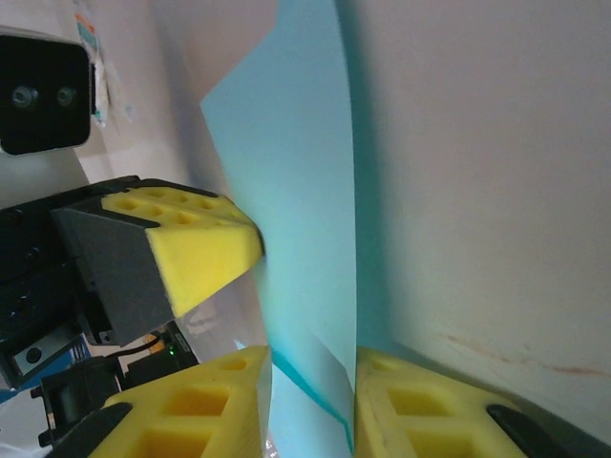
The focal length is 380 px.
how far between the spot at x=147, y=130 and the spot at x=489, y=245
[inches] 11.0 in.
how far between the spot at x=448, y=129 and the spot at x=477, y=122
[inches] 0.2 in.
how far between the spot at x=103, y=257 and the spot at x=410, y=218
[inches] 4.5 in.
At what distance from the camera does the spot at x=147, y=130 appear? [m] 0.286 m.
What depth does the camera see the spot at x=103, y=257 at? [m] 0.137 m.
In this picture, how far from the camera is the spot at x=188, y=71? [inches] 6.7 in.
